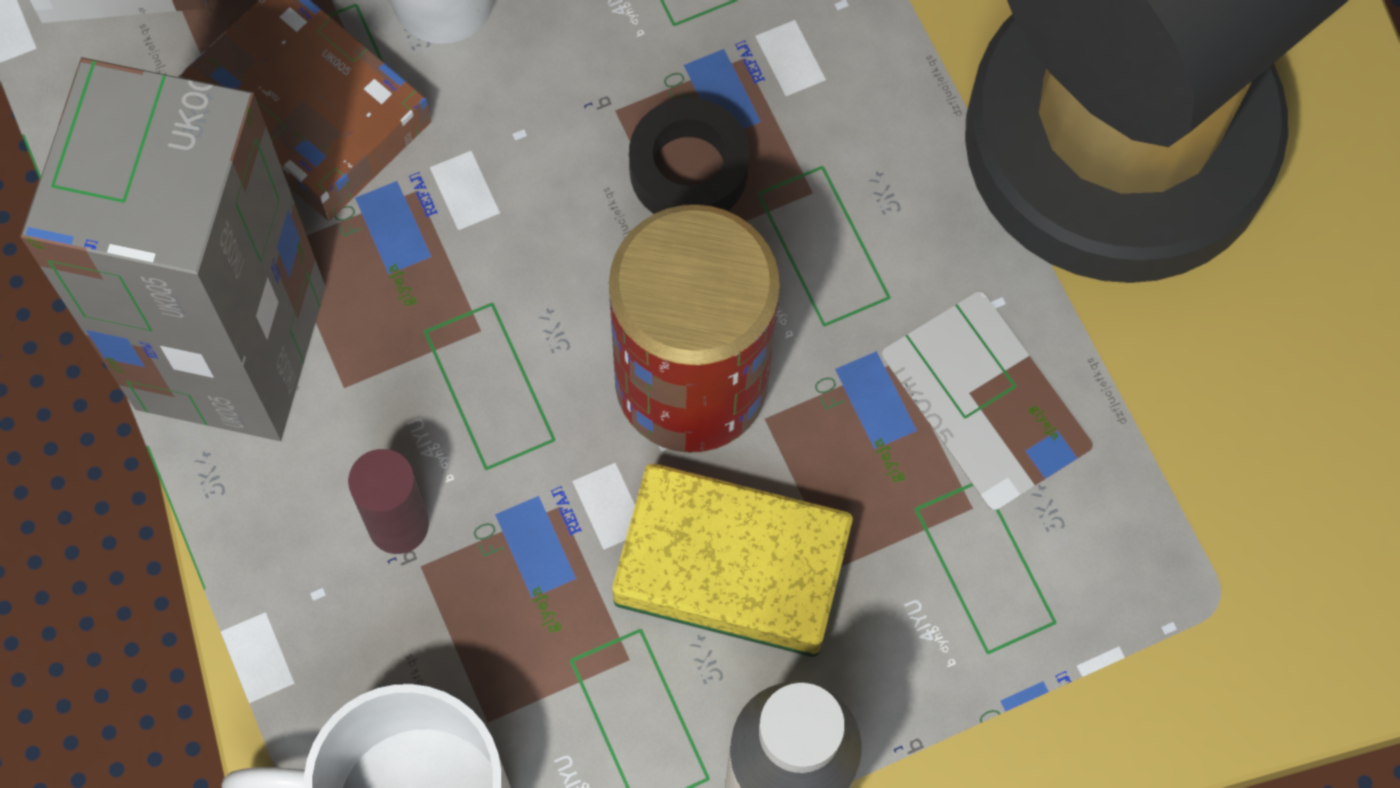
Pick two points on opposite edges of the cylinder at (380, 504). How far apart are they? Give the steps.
True size: about 2.5 cm
Endpoints: (359, 512), (418, 491)
Size in pixels = sqrt((418 - 359)^2 + (512 - 491)^2) = 63 px
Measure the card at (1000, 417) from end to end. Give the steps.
True size: about 8.5 cm
Endpoints: (931, 320), (1044, 479)
Size in pixels = sqrt((1044 - 931)^2 + (479 - 320)^2) = 195 px
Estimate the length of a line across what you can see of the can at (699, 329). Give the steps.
True size: about 6.3 cm
Endpoints: (611, 329), (774, 329)
Size in pixels = 774 - 611 = 163 px
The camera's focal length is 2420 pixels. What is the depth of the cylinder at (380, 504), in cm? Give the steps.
Distance = focal length * true size / size in pixels = 2420 * 2.5 / 63 = 96.0 cm
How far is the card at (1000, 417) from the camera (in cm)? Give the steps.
Distance = focal length * true size / size in pixels = 2420 * 8.5 / 195 = 105.5 cm
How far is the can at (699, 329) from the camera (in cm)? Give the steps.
Distance = focal length * true size / size in pixels = 2420 * 6.3 / 163 = 93.5 cm
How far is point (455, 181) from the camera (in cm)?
107.7
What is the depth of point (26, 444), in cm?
185.0
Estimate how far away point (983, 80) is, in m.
1.06
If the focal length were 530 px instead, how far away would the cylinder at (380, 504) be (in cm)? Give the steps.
Distance = focal length * true size / size in pixels = 530 * 2.5 / 63 = 21.0 cm
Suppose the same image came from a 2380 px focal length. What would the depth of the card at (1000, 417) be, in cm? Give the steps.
Distance = focal length * true size / size in pixels = 2380 * 8.5 / 195 = 103.7 cm
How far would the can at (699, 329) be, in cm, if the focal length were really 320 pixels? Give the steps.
Distance = focal length * true size / size in pixels = 320 * 6.3 / 163 = 12.4 cm
